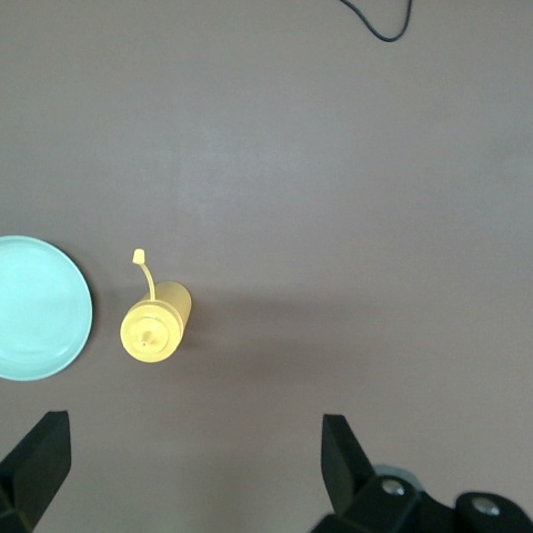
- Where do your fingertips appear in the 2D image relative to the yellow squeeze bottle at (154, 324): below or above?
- In the 2D image, the fingertips are below the yellow squeeze bottle at (154, 324).
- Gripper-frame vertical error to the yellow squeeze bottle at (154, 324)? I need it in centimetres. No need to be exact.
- Move 3 cm down.
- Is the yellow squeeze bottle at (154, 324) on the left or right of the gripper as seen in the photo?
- Pretty sure it's left.
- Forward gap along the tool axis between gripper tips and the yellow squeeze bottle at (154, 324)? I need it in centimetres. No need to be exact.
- Around 27 cm to go.
